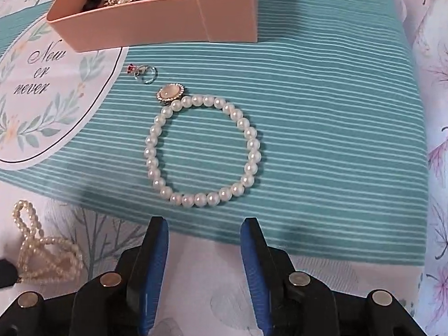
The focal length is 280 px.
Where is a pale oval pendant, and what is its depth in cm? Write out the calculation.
Position in the image: (171, 94)
Edges: (156, 97), (184, 88)
Apparent size = sqrt((184 - 156)^2 + (97 - 88)^2) = 29 px
Physical size: about 2.0 cm
Distance = focal length * physical size / apparent size = 280 * 2.0 / 29 = 19.3 cm
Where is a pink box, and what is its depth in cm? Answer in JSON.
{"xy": [155, 23], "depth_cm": 18.7}
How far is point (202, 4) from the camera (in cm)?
16.3
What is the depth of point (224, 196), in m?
0.158
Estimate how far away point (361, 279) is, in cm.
13.1
